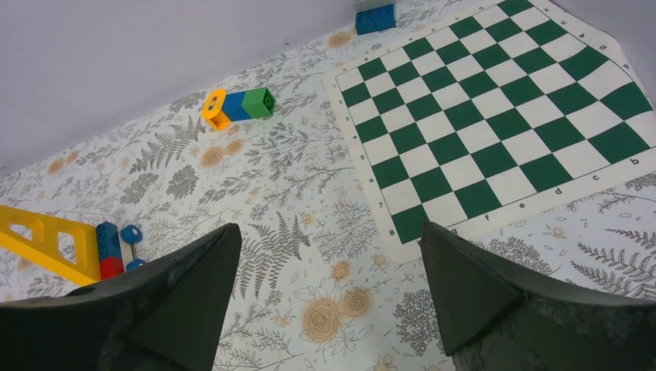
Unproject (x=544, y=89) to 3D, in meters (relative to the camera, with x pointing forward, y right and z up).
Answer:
(0.398, 0.257, 0.120)

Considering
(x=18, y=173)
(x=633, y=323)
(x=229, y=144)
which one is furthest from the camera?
(x=18, y=173)

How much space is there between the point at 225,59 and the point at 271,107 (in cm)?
16.3

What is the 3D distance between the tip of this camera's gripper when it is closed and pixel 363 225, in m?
0.245

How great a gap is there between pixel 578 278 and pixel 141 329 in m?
0.350

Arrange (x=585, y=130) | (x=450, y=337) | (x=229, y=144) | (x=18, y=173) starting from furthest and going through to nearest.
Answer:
(x=18, y=173)
(x=229, y=144)
(x=585, y=130)
(x=450, y=337)

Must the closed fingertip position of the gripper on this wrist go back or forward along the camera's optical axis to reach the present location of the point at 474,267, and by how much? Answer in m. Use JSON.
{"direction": "back", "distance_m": 0.056}

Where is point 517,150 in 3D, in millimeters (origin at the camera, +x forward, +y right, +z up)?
(373, 209, 44)

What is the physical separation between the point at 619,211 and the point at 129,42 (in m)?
0.700

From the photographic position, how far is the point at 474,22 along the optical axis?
1.606ft

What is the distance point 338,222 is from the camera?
0.401 meters

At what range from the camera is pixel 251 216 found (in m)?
0.448

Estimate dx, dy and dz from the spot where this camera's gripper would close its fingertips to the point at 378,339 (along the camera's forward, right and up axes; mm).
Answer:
(177, 47, -129)

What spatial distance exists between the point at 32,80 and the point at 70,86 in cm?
5.0

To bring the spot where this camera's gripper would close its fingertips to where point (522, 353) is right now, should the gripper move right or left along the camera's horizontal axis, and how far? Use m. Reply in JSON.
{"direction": "right", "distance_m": 0.041}

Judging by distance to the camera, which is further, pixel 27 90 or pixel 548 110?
pixel 27 90

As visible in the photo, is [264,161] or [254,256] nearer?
[254,256]

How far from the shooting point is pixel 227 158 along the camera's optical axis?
1.701 feet

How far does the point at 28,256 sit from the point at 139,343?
402 millimetres

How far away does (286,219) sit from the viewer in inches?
16.84

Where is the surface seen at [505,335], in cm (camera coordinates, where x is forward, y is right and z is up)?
(7.7, 4.1, -3.4)

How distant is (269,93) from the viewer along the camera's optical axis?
52.6cm

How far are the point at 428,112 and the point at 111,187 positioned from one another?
535mm

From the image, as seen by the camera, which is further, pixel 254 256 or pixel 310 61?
pixel 310 61

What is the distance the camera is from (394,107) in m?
0.460

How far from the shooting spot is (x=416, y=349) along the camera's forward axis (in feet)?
1.022

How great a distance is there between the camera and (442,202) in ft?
1.222
